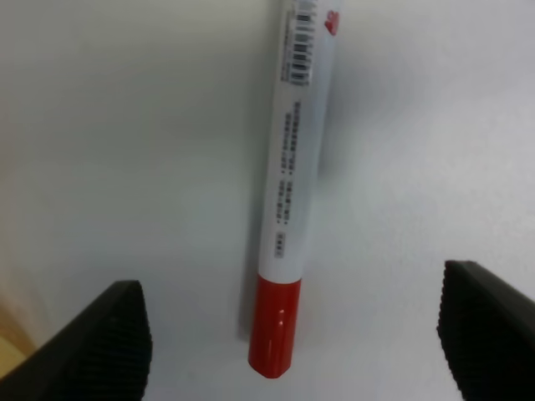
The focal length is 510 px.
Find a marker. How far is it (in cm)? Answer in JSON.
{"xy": [309, 27], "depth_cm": 13.4}
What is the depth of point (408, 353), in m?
0.19
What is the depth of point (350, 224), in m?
0.17
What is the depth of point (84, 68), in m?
0.16
